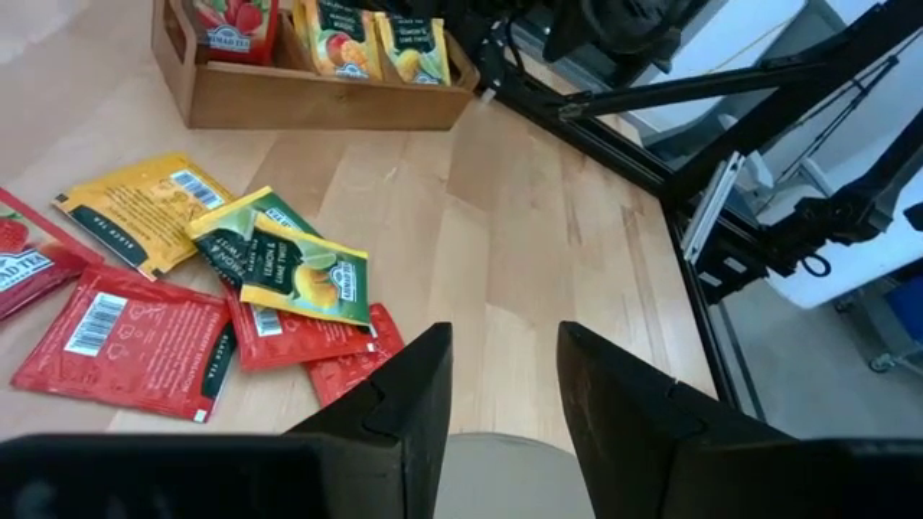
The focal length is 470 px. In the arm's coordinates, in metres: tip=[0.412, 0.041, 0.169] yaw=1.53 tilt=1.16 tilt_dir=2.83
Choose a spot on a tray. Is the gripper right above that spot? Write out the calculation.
Tray: pixel (305, 65)
Spot straight below the gripper: (303, 515)
Error right in the picture ≈ -0.080 m
Error up in the picture ≈ 0.287 m
Picture right, in the arm's axes = (cos(yaw), sin(yaw)) = (cos(1.53), sin(1.53)) = (0.041, 0.999)
Picture up, in the arm's axes = (-sin(yaw), cos(yaw)) = (-0.999, 0.041)
Move = error right × picture right + error up × picture up = -0.080 × (0.041, 0.999) + 0.287 × (-0.999, 0.041) = (-0.290, -0.068) m
New position = tip + move = (0.412, 0.041) + (-0.290, -0.068) = (0.122, -0.027) m
Distance to move = √((-0.290)² + (-0.068)²) = 0.298 m
Lined up (within 0.02 m)? 0.298 ≥ 0.02, so no
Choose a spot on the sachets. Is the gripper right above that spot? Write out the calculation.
Sachets: pixel (274, 274)
Spot straight below the gripper: (303, 515)
Error right in the picture ≈ -0.048 m
Error up in the picture ≈ 0.115 m
Picture right, in the arm's axes = (cos(yaw), sin(yaw)) = (cos(1.53), sin(1.53)) = (0.041, 0.999)
Picture up, in the arm's axes = (-sin(yaw), cos(yaw)) = (-0.999, 0.041)
Move = error right × picture right + error up × picture up = -0.048 × (0.041, 0.999) + 0.115 × (-0.999, 0.041) = (-0.117, -0.043) m
New position = tip + move = (0.412, 0.041) + (-0.117, -0.043) = (0.295, -0.002) m
Distance to move = √((-0.117)² + (-0.043)²) = 0.125 m
Lined up (within 0.02 m)? 0.125 ≥ 0.02, so no
